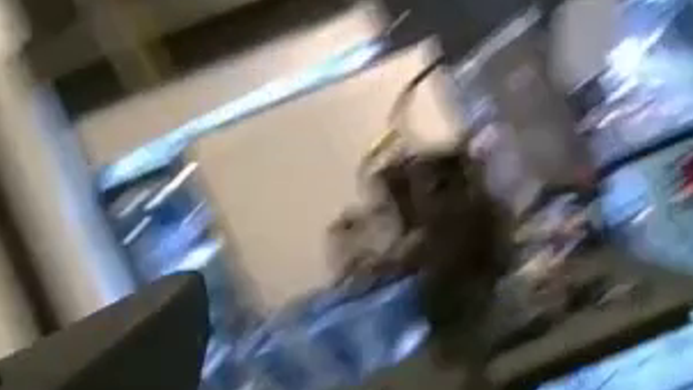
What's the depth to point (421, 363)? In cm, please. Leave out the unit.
154.4
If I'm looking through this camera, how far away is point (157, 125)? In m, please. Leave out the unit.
3.688
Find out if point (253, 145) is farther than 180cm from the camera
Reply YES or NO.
YES
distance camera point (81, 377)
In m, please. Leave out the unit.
0.076
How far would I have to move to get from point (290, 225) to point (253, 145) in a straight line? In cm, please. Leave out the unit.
39.7
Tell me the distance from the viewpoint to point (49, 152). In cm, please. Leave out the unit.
369.7
